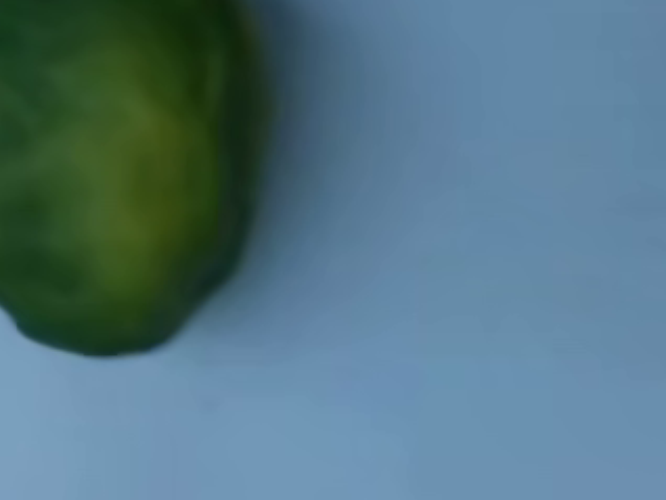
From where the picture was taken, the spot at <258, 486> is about 27.1 cm away.
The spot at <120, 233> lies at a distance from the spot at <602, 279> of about 10.4 cm.
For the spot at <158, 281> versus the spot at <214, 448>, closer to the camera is the spot at <158, 281>.
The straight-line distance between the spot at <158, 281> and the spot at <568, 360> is 9.2 cm.
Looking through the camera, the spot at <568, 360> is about 26.6 cm away.
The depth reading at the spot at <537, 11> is 26.6 cm.
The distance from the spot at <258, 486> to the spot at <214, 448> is 1.2 cm.
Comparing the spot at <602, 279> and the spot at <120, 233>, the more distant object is the spot at <602, 279>.
